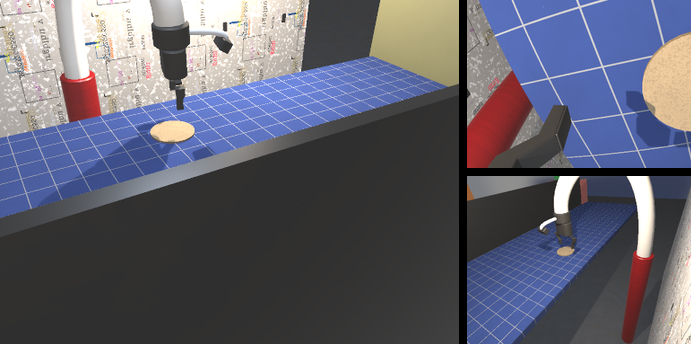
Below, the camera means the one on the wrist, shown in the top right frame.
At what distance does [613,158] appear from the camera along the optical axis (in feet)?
0.84

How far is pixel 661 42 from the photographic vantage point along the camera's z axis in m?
0.17

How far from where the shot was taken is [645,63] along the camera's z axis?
182 millimetres

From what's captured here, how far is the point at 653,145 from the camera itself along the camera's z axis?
230 millimetres
